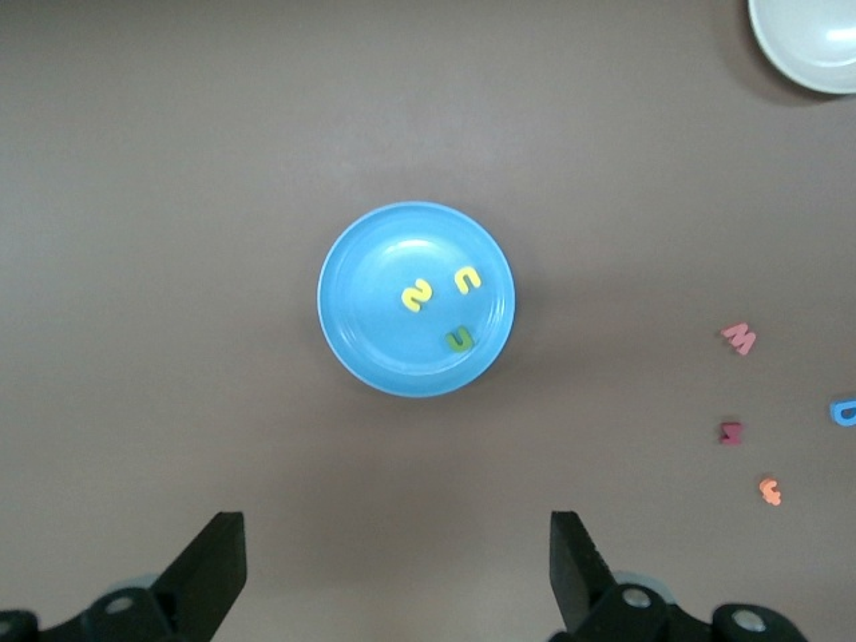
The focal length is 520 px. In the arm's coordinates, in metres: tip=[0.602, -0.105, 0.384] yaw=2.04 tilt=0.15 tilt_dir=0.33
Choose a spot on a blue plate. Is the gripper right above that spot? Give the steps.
Blue plate: at (415, 284)
Spot straight below the gripper: (429, 299)
Error right in the picture: about -0.013 m
Error up in the picture: about 0.016 m
Picture right, in the arm's axes = (cos(yaw), sin(yaw)) = (cos(2.04), sin(2.04)) = (-0.452, 0.892)
Picture up, in the arm's axes = (-sin(yaw), cos(yaw)) = (-0.892, -0.452)
Move = error right * picture right + error up * picture up = -0.013 * (-0.452, 0.892) + 0.016 * (-0.892, -0.452) = (-0.008, -0.019) m
Target = tip + move = (0.602, -0.105) + (-0.008, -0.019) = (0.594, -0.124) m
Distance to move = sqrt((-0.008)^2 + (-0.019)^2) = 0.021 m
Lined up (within 0.02 m)? 0.021 >= 0.02, so no
